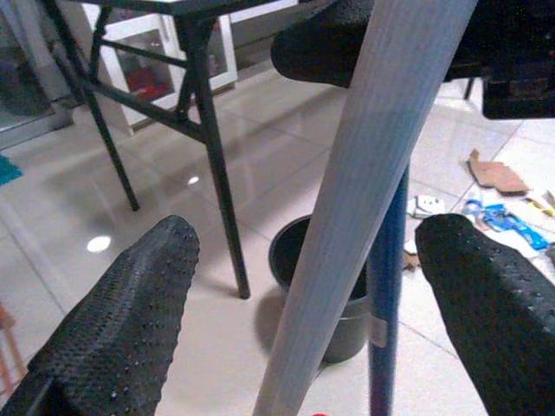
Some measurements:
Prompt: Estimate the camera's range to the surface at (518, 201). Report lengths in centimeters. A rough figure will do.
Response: 116 cm

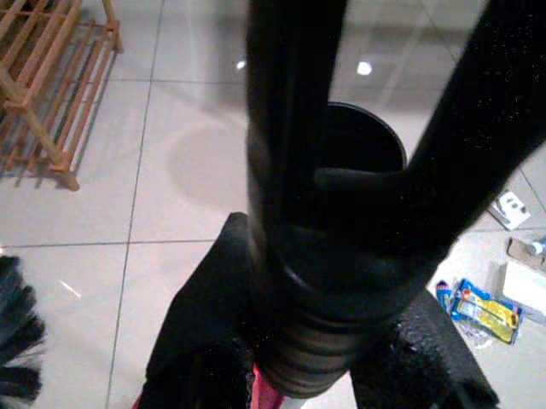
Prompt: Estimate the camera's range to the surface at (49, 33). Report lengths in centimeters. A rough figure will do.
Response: 72 cm

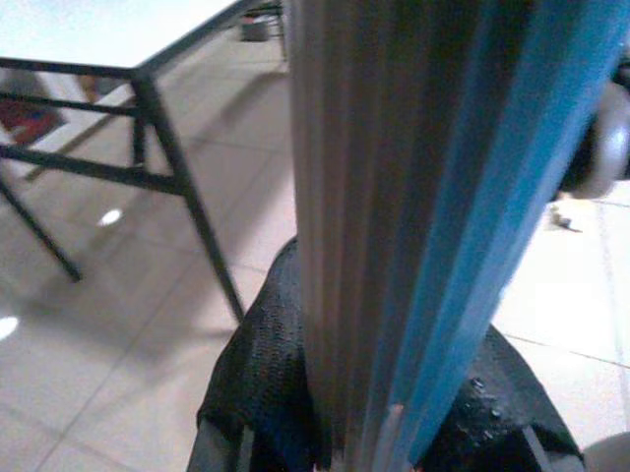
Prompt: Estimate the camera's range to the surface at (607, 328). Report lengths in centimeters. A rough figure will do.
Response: 95 cm

